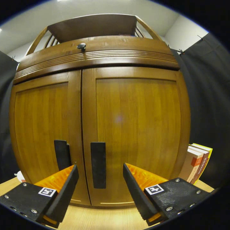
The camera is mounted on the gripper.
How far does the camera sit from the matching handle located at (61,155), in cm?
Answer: 18.9 centimeters.
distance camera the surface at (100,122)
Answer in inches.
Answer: 9.0 inches.
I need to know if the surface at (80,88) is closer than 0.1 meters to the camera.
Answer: Nope.
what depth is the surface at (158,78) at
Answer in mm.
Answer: 233 millimeters.
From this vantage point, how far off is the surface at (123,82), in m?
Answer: 0.232 meters.
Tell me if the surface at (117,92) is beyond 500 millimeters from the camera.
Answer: Nope.
